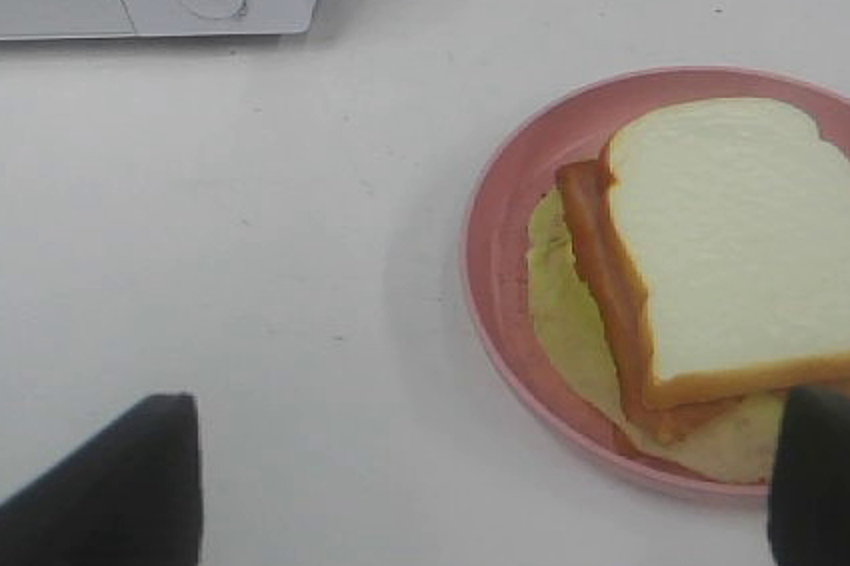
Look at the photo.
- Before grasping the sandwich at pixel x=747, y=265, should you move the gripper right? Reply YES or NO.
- YES.
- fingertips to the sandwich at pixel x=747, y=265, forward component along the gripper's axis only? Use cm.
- 23.0 cm.
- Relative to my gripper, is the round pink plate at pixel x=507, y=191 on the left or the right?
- Right.
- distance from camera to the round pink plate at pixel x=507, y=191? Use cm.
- 43.6 cm.
